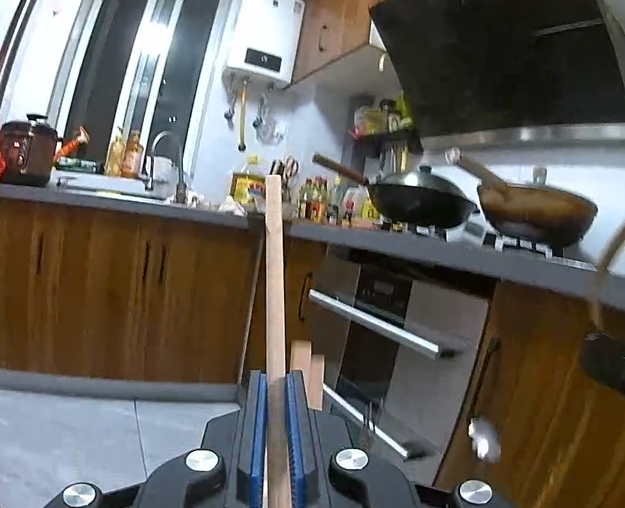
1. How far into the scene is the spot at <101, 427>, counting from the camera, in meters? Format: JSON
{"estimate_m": 1.12}
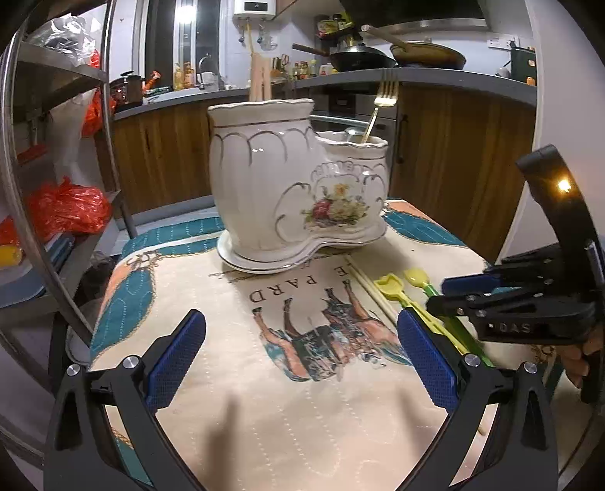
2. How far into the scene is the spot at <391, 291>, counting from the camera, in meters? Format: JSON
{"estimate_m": 0.20}
